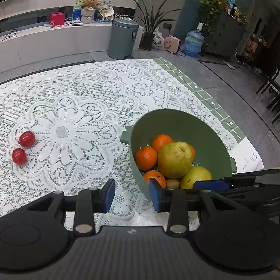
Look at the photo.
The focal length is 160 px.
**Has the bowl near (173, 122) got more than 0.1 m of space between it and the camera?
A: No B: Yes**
B

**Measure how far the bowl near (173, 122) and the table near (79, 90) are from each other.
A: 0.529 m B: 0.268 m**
B

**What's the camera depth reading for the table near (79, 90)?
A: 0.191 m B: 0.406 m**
B

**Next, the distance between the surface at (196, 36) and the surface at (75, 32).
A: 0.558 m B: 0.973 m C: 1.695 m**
C

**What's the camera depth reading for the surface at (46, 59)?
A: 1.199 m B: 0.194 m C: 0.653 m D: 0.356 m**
A

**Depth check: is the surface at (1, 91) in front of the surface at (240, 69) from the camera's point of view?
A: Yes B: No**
A

